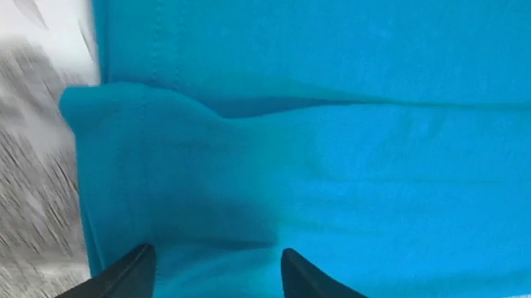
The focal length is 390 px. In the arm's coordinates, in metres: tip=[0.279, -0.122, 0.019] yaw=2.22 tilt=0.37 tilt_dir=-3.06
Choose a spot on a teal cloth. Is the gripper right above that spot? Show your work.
Teal cloth: pixel (345, 115)
Spot straight below the gripper: (211, 244)
Gap right in the picture ≈ 0.047 m
Gap up in the picture ≈ 0.051 m
Picture right, in the arm's axes = (cos(yaw), sin(yaw)) = (cos(2.22), sin(2.22)) = (-0.605, 0.797)
Picture up, in the arm's axes = (-sin(yaw), cos(yaw)) = (-0.797, -0.605)
Move = gap right × picture right + gap up × picture up = 0.047 × (-0.605, 0.797) + 0.051 × (-0.797, -0.605) = (-0.069, 0.007) m
Target = tip + move = (0.279, -0.122) + (-0.069, 0.007) = (0.210, -0.115) m
Length of the move = √((-0.069)² + 0.007²) = 0.069 m
Lined up (within 0.02 m)? 0.069 ≥ 0.02, so no
